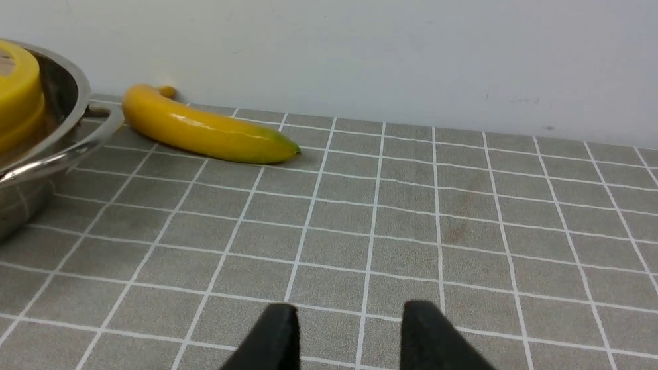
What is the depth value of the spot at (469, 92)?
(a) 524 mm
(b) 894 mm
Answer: (a) 524 mm
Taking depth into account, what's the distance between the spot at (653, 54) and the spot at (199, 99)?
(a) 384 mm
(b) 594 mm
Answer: (a) 384 mm
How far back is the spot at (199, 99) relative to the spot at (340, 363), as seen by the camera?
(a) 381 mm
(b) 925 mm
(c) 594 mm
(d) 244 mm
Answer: (d) 244 mm
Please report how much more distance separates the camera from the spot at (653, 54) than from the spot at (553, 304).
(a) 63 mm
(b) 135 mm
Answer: (b) 135 mm
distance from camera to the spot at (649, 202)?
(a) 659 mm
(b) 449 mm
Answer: (b) 449 mm
